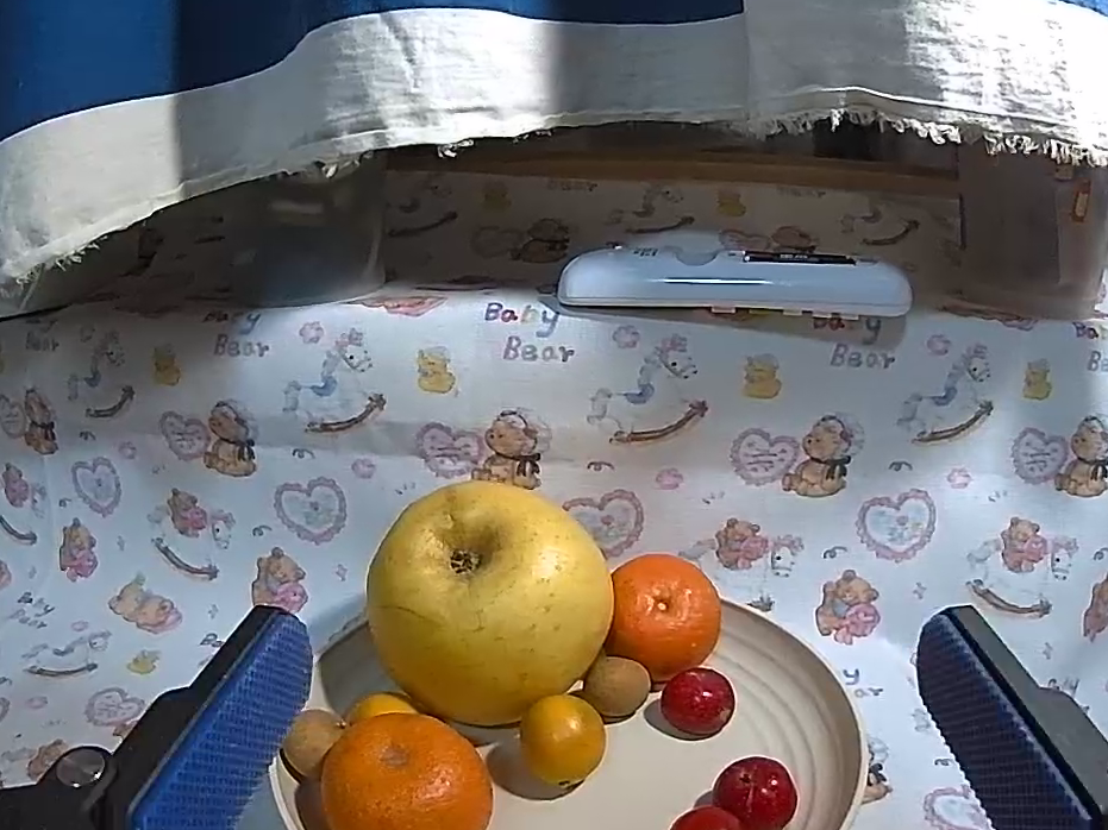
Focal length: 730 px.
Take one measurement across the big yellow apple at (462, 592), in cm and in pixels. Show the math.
Real span: about 8.1 cm
Opposite edges: (377, 550), (593, 658)
Apparent span = sqrt((593 - 377)^2 + (658 - 550)^2) = 241 px
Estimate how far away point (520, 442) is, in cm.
29.9
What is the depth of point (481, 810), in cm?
17.9
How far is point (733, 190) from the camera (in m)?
0.401
